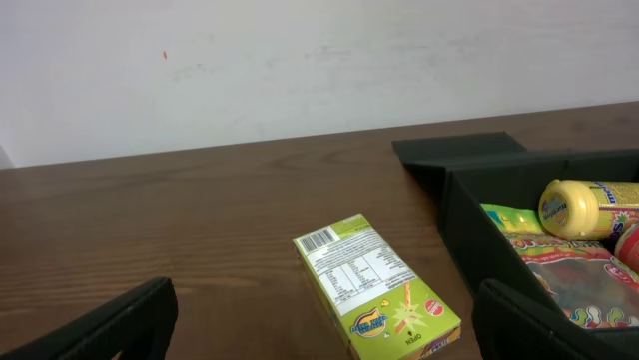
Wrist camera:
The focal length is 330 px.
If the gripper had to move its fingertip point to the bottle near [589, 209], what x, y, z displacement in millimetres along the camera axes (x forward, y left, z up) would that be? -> [192, -240, 8]
